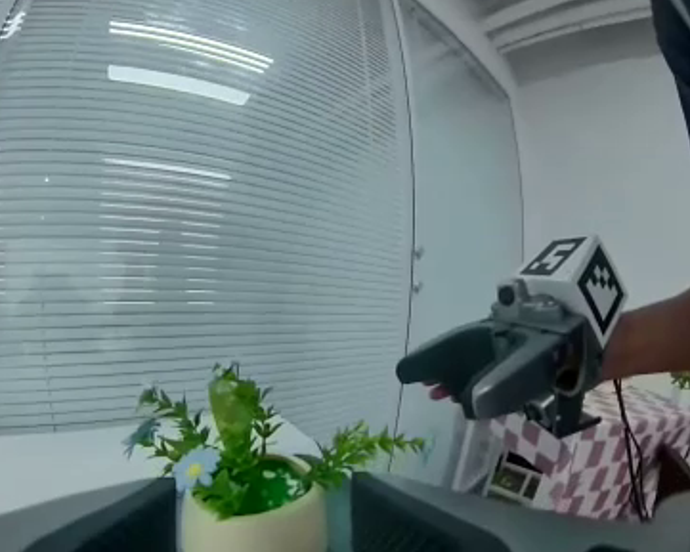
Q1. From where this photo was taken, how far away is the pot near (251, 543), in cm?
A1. It's roughly 12.1 centimeters from the lens.

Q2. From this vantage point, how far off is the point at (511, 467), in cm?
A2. Approximately 145.8 centimeters.

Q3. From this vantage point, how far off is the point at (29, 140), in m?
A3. Around 0.279 meters.

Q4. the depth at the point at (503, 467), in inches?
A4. Looks like 57.8 inches.

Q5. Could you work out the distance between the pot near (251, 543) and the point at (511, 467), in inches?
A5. 77.2 inches

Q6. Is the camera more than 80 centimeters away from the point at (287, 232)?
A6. no

